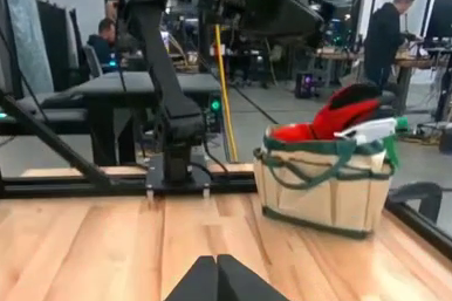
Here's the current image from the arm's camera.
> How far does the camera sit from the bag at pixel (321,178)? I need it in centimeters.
Approximately 54 cm.
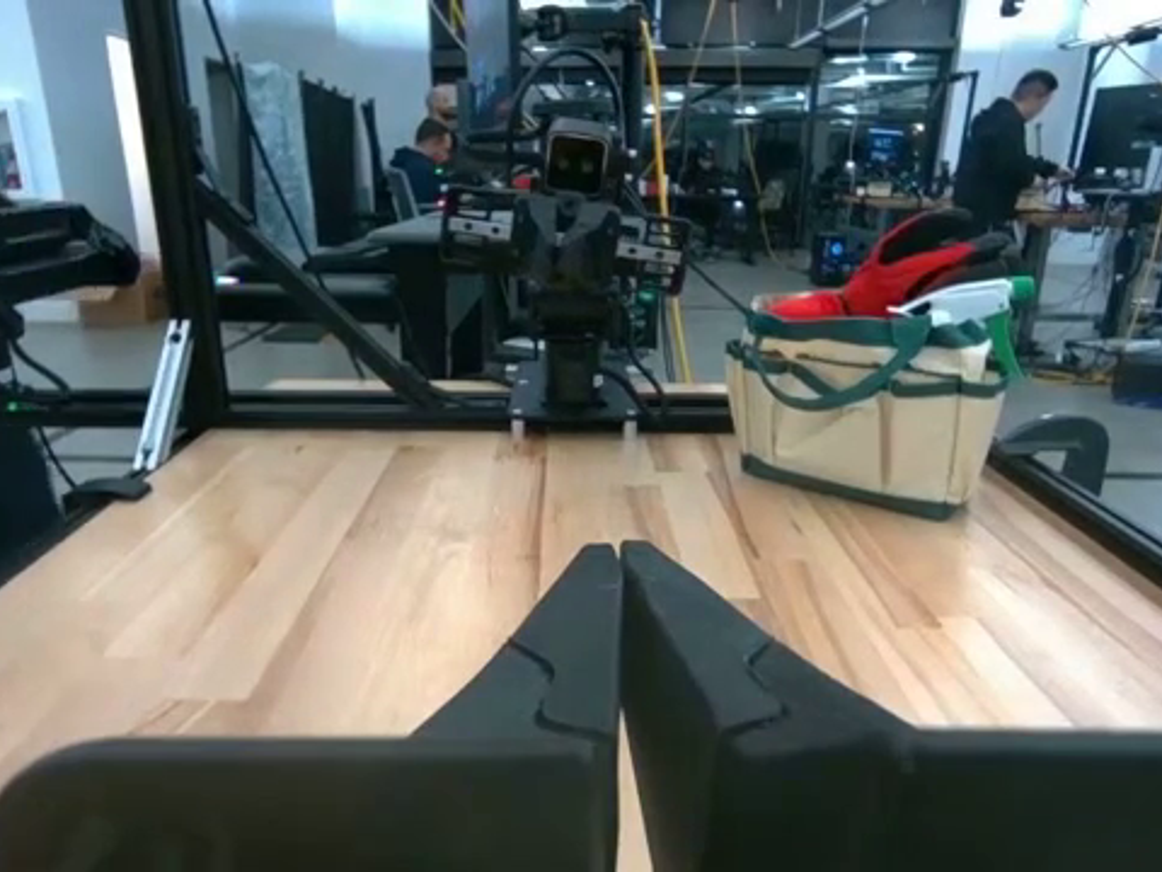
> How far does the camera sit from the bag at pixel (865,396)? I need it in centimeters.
Approximately 56 cm.
